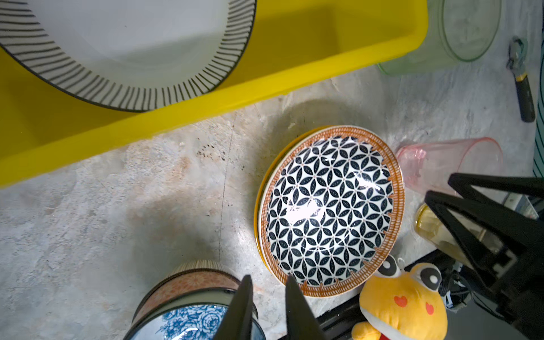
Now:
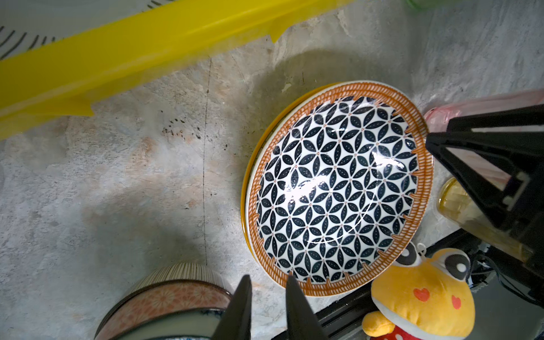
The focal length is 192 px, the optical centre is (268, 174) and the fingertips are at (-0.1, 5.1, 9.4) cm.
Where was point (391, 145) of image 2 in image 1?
[371, 173]
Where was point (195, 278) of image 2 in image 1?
[218, 269]
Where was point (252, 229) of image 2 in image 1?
[262, 232]
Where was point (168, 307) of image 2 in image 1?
[201, 285]
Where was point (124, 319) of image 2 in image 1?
[167, 293]
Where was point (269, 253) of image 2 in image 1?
[274, 255]
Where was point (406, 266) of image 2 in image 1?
[387, 277]
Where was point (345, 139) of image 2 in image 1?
[336, 166]
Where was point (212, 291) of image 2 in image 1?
[230, 280]
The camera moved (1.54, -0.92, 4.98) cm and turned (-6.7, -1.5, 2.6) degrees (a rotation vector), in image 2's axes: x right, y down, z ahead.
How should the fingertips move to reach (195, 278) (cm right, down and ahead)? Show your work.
In image 1: (218, 269)
Lens distortion: small
Without the rotation = (218, 269) rotated by (6.7, 1.5, -2.6) degrees = (229, 244)
Shift in x = 229 - 195 = 34 px
Pixels from centre = 229 - 268 = -39 px
Depth = (focal length × move right - pixels from centre × move ahead) / shift = (192 × 1.54 - (-39) × 4.98) / 34 = (295.68 - (-194.22)) / 34 = 489.9 / 34 = 14.4 cm
Right of the camera ≈ -5.4 cm
Down from the camera ≈ 7.3 cm
Offset = (right, down, depth) - fingertips = (-5.4, 7.3, 14.4) - (-0.1, 5.1, 9.4) = (-5.3, 2.2, 5.0) cm
Between the fingers? no
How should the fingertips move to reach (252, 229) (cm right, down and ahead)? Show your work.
In image 1: (262, 232)
Lens distortion: small
Without the rotation = (262, 232) rotated by (6.7, 1.5, -2.6) degrees = (269, 208)
Shift in y = 208 - 229 = -21 px
Pixels from centre = 208 - 174 = 34 px
Depth = (focal length × move down - pixels from centre × move ahead) / shift = (192 × (-0.92) - 34 × 4.98) / (-21) = (-176.64 - 169.32) / (-21) = -345.96 / (-21) = 16.5 cm
Right of the camera ≈ -1.4 cm
Down from the camera ≈ 4.4 cm
Offset = (right, down, depth) - fingertips = (-1.4, 4.4, 16.5) - (-0.1, 5.1, 9.4) = (-1.3, -0.7, 7.1) cm
Between the fingers? no
